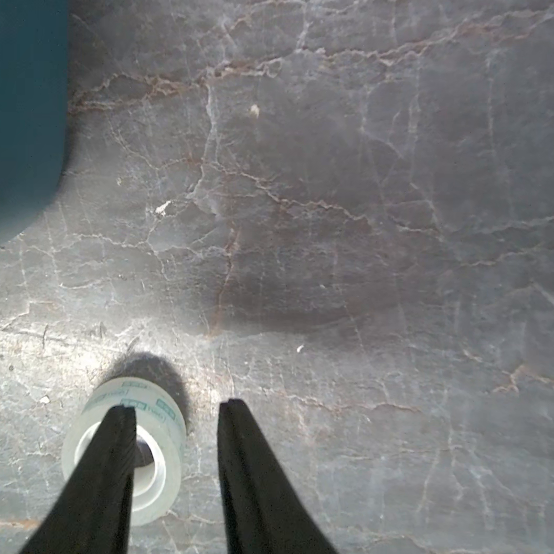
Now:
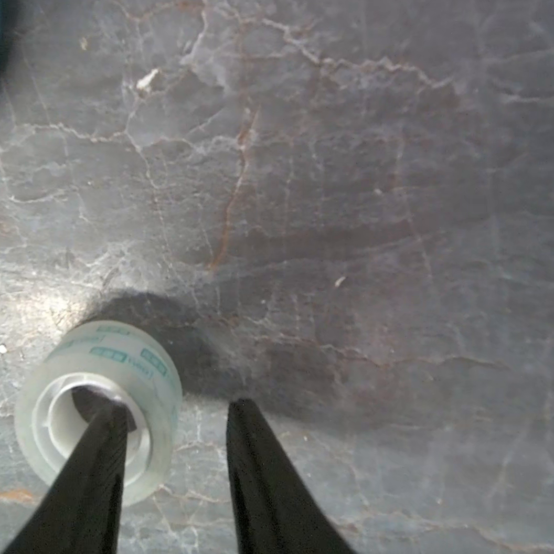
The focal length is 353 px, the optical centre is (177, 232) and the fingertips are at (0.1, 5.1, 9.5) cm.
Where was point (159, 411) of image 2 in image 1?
[171, 448]
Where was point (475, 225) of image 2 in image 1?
[388, 310]
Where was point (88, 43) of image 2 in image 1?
[122, 181]
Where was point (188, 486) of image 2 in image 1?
[190, 510]
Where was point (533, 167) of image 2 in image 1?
[422, 273]
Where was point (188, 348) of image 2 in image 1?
[191, 398]
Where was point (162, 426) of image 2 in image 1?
[174, 460]
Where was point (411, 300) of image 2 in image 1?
[350, 362]
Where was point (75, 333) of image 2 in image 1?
[105, 387]
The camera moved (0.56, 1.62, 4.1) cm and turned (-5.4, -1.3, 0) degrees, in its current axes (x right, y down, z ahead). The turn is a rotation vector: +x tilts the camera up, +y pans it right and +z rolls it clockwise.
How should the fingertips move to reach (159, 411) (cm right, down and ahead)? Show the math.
Same point in image 1: (171, 448)
Lens distortion: small
With the camera's turn undone = (171, 448) rotated by (5.4, 1.3, 0) degrees = (179, 405)
Shift in x = 179 − 159 = 20 px
Pixels from centre = 179 − 177 = 2 px
Depth = (focal length × move right − pixels from centre × move ahead) / shift = (353 × 0.56 − 2 × 4.1) / 20 = (197.68 − 8.2) / 20 = 189.48 / 20 = 9.5 cm
Right of the camera ≈ -0.5 cm
Down from the camera ≈ 4.5 cm
From the fingertips = (right, down, depth) − fingertips = (-0.5, 4.5, 9.5) − (0.1, 5.1, 9.5) = (-0.6, -0.6, 0.0) cm
If I closed now, would that point be between the fingertips? yes
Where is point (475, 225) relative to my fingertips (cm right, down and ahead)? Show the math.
Same point in image 1: (388, 310)
Lens distortion: small
With the camera's turn undone = (388, 310) rotated by (5.4, 1.3, 0) degrees = (395, 277)
Shift in x = 395 − 475 = -80 px
Pixels from centre = 395 − 177 = 218 px
Depth = (focal length × move right − pixels from centre × move ahead) / shift = (353 × 0.56 − 218 × 4.1) / (-80) = (197.68 − 893.8) / (-80) = -696.12 / (-80) = 8.7 cm
Right of the camera = (x − centre x) × depth / focal length = (475 − 177) × 8.7 / 353 = 7.3 cm
Down from the camera = (y − centre y) × depth / focal length = (225 − 232) × 8.7 / 353 = -0.2 cm
From the fingertips = (right, down, depth) − fingertips = (7.3, -0.2, 8.7) − (0.1, 5.1, 9.5) = (7.2, -5.3, -0.8) cm
If I closed now, would that point be between the fingertips? no
